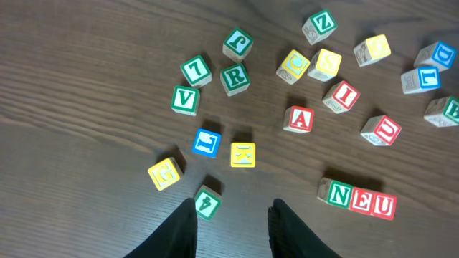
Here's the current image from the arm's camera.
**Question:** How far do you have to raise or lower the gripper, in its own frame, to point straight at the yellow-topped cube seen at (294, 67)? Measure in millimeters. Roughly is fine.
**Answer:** Up 12 millimetres

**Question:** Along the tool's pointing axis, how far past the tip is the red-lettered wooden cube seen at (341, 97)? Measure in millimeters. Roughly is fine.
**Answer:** Around 222 millimetres

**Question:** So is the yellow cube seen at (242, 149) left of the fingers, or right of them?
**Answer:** Right

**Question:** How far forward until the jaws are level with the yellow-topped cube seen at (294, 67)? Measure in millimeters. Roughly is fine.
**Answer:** Around 238 millimetres

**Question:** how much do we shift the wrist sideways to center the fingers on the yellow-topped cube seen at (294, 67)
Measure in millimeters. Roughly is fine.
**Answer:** Right 83 millimetres

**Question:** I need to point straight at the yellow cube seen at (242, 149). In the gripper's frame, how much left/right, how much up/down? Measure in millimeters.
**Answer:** Right 15 millimetres; down 78 millimetres

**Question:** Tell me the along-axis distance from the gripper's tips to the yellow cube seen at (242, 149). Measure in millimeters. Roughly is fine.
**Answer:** Around 178 millimetres

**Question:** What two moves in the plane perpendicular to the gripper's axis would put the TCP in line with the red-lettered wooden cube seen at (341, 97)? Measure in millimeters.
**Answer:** Right 145 millimetres; down 24 millimetres

